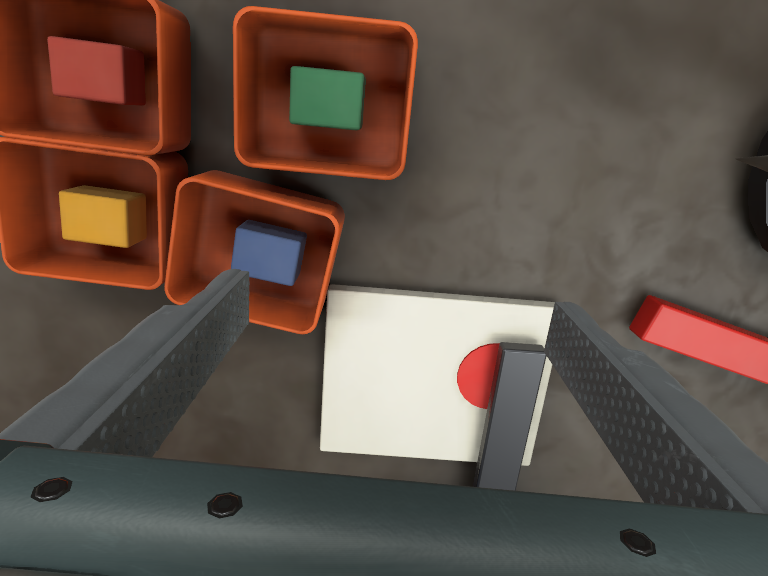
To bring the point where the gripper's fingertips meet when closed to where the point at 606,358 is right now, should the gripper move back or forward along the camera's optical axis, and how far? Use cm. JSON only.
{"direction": "back", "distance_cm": 5.2}

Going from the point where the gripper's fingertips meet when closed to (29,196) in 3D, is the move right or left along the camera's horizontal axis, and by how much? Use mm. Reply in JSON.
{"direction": "left", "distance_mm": 223}

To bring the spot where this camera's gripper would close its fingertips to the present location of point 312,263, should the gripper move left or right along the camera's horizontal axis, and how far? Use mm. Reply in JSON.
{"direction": "left", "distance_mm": 55}

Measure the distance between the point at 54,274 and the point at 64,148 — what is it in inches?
2.95

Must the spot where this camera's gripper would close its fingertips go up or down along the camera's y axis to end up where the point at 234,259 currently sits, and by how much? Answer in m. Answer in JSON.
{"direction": "up", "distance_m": 0.028}

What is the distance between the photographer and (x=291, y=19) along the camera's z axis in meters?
0.25

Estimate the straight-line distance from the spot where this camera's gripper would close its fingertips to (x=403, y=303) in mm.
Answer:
116

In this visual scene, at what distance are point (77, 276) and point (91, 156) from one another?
0.08 m

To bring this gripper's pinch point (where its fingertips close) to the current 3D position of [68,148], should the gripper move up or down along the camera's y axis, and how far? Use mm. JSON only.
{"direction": "up", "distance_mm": 86}

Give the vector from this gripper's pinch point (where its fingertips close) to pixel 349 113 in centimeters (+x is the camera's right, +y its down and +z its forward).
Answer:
(-2.6, -10.7, 6.0)

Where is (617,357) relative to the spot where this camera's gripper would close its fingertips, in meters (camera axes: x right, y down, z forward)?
(0.068, 0.012, -0.053)

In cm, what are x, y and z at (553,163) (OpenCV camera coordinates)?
(10.7, -7.9, 30.6)

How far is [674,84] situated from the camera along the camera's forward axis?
0.29m

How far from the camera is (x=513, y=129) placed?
0.982 feet

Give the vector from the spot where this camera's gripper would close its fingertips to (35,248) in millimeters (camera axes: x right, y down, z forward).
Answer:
(-227, -35, 98)

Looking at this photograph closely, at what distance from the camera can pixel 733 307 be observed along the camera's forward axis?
0.34 m

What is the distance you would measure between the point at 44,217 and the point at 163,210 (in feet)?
0.33

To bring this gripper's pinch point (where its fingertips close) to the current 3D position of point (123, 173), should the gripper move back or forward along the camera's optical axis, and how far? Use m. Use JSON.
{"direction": "forward", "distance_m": 0.099}

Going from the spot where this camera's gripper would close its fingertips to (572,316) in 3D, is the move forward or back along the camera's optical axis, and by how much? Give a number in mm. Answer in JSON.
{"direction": "back", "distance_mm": 19}

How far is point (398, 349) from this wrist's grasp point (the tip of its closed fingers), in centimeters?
13.2
